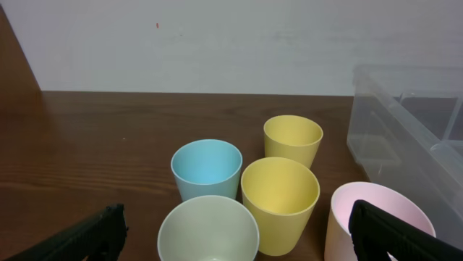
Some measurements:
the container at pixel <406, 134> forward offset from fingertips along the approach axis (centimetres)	12.4
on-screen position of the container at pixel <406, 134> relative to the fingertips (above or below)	above
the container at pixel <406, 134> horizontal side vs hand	right
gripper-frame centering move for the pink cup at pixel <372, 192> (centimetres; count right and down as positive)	(13.5, 8.0)
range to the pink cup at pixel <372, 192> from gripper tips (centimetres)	18.9
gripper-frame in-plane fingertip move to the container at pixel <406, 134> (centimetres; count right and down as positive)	(16.3, 2.7)
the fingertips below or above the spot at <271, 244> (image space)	above
